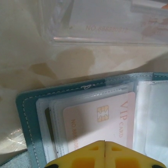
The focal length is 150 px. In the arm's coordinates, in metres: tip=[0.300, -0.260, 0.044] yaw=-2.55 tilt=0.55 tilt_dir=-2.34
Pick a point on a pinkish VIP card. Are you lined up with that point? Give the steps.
Pinkish VIP card: pixel (98, 115)
Spot straight below the gripper: (93, 135)
Offset right in the picture ≈ 0.005 m
Offset up in the picture ≈ 0.015 m
Picture right, in the arm's axes = (cos(yaw), sin(yaw)) = (cos(-2.55), sin(-2.55)) = (-0.830, -0.558)
Picture up, in the arm's axes = (-sin(yaw), cos(yaw)) = (0.558, -0.830)
Move = offset right * picture right + offset up * picture up = 0.005 * (-0.830, -0.558) + 0.015 * (0.558, -0.830) = (0.004, -0.015) m
Target = tip + move = (0.300, -0.260) + (0.004, -0.015) = (0.304, -0.275) m
Distance to move = sqrt(0.004^2 + (-0.015)^2) = 0.016 m
Lined up (within 0.02 m)? 0.016 < 0.02, so yes
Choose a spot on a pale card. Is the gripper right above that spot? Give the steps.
Pale card: pixel (98, 19)
Spot straight below the gripper: (93, 135)
Offset right in the picture ≈ 0.011 m
Offset up in the picture ≈ 0.076 m
Picture right, in the arm's axes = (cos(yaw), sin(yaw)) = (cos(-2.55), sin(-2.55)) = (-0.830, -0.558)
Picture up, in the arm's axes = (-sin(yaw), cos(yaw)) = (0.558, -0.830)
Move = offset right * picture right + offset up * picture up = 0.011 * (-0.830, -0.558) + 0.076 * (0.558, -0.830) = (0.033, -0.069) m
Target = tip + move = (0.300, -0.260) + (0.033, -0.069) = (0.333, -0.329) m
Distance to move = sqrt(0.033^2 + (-0.069)^2) = 0.076 m
Lined up (within 0.02 m)? 0.076 >= 0.02, so no
